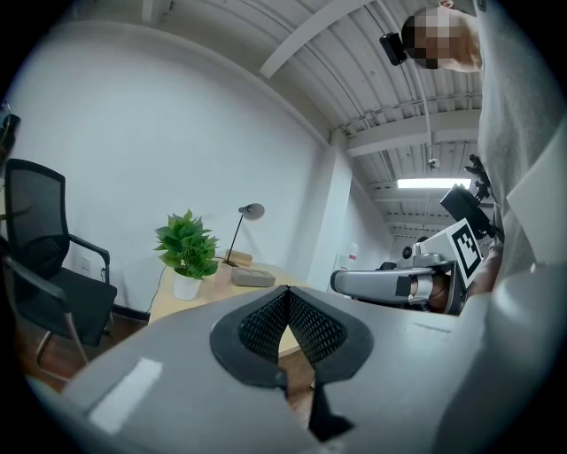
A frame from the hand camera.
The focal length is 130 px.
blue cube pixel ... No blue cube in this image
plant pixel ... (187, 249)
